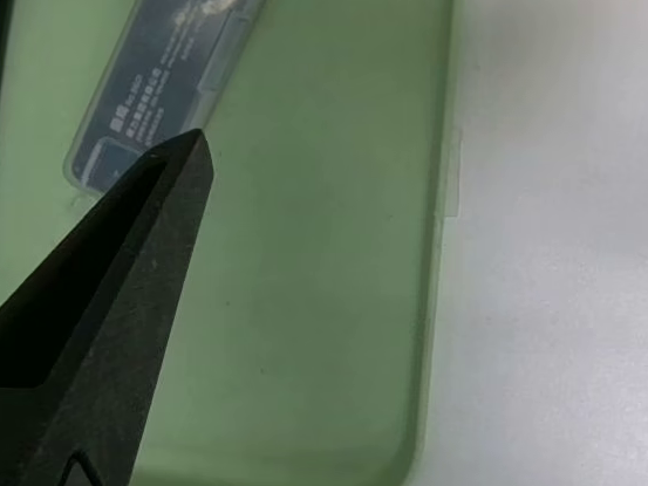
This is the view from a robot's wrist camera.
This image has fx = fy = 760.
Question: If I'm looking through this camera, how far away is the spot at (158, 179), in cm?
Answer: 10.7 cm

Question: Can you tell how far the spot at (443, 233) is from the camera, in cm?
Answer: 26.1 cm

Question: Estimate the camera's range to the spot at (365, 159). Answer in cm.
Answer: 26.3 cm

